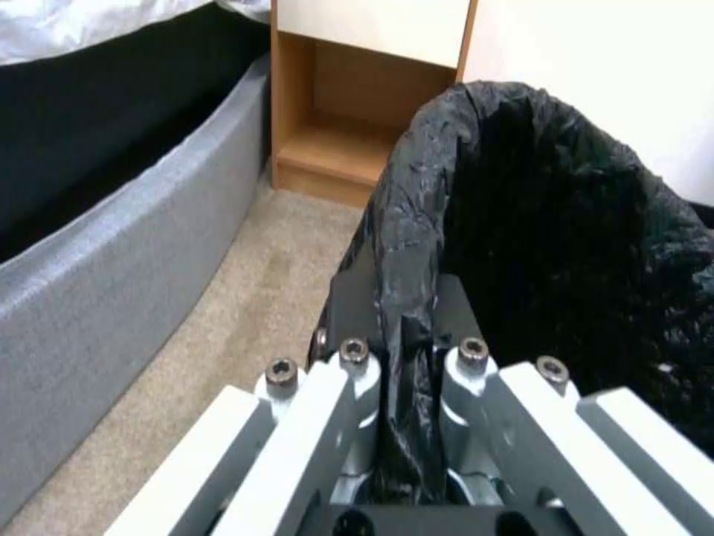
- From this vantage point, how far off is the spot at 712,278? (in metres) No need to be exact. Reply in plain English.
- The estimated depth of the spot at 712,278 from the camera is 0.18 m.
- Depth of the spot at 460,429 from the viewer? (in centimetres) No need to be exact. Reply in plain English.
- The spot at 460,429 lies at roughly 9 cm from the camera.
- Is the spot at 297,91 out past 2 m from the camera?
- nope
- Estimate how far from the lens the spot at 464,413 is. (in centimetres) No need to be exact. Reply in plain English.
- The spot at 464,413 is at a depth of 9 cm.
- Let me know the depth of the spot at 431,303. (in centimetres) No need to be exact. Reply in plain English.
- The spot at 431,303 appears at a camera distance of 10 cm.
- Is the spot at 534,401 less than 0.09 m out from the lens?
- yep
